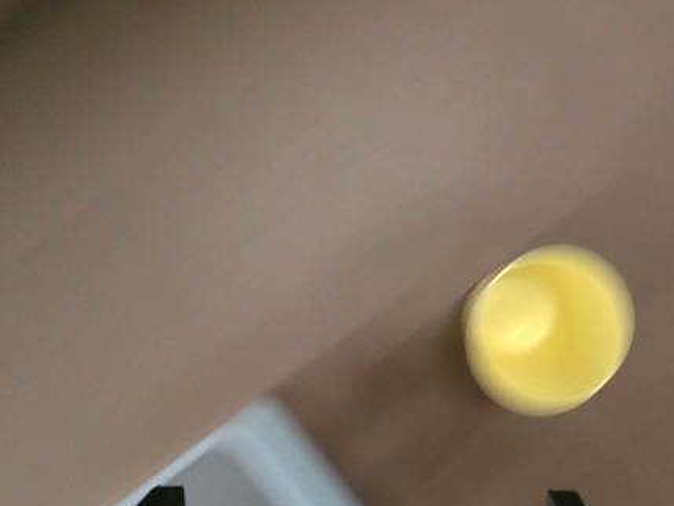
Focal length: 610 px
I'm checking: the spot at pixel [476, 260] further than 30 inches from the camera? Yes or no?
No.
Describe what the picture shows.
A blurry view from above shows a yellow cup on a brown surface, with the corner of a pale grey or white container at the bottom and two dark gripper tips at the lower edge.
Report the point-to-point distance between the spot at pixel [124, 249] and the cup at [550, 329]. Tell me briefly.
I'd say 10.3 inches.
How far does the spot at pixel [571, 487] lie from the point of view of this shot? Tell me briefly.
Looks like 14.5 inches.
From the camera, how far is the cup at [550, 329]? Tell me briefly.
Close to 14.2 inches.
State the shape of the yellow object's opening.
Round
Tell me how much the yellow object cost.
I can't tell its price from the photo.
